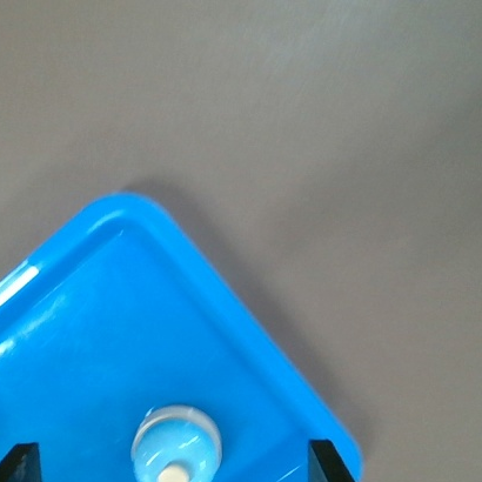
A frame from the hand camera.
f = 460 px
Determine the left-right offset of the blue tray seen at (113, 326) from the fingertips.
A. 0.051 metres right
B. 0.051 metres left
B. 0.051 metres left
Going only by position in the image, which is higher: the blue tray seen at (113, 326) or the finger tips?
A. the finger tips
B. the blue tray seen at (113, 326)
B. the blue tray seen at (113, 326)
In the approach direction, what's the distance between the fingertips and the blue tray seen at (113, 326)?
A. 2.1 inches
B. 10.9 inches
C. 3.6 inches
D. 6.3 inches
D. 6.3 inches
